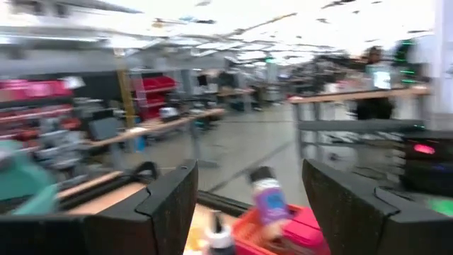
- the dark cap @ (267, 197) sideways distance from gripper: 0.051 metres right.
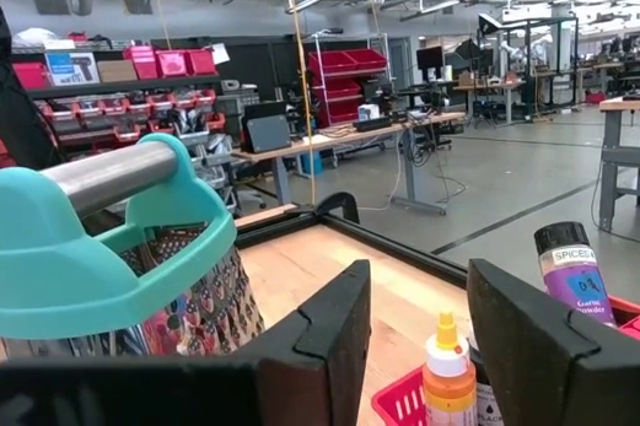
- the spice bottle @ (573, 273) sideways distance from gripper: 0.151 metres right.
